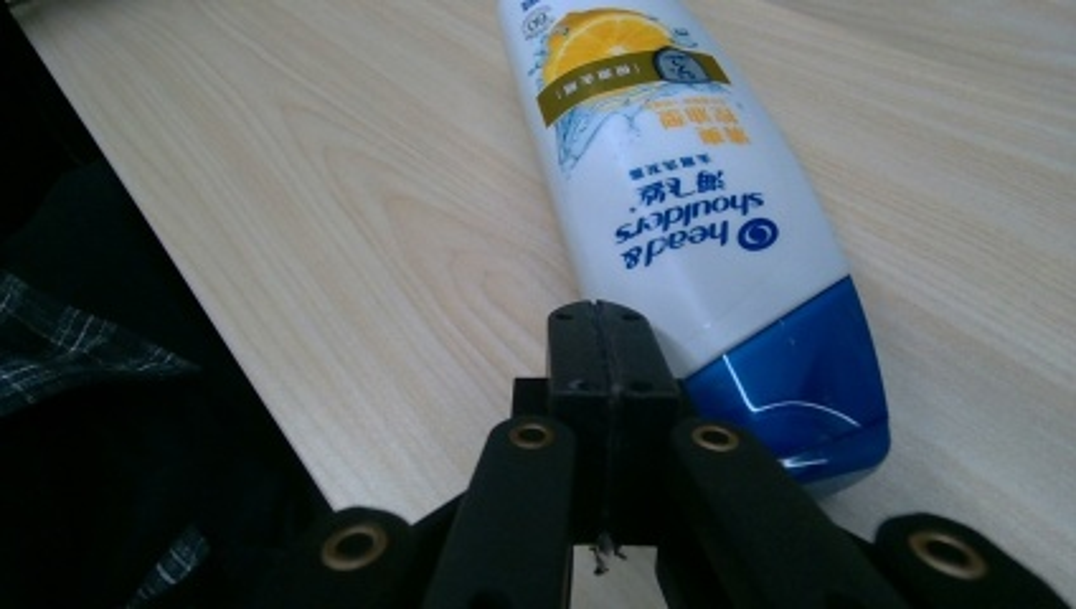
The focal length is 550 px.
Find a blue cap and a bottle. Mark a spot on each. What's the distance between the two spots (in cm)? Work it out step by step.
Blue cap: pixel (793, 386), depth ≈ 10.2 cm
Bottle: pixel (701, 239), depth ≈ 11.7 cm
Difference in the image plane ≈ 3.2 cm
Depth difference = 11.7 - 10.2 = 1.5 cm
Total distance = √(difference in the image plane² + depth difference²) = √(3.2² + 1.5²) = 3.5 cm
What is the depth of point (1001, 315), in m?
0.12
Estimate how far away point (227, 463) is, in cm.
25.2
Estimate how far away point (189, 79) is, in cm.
26.0
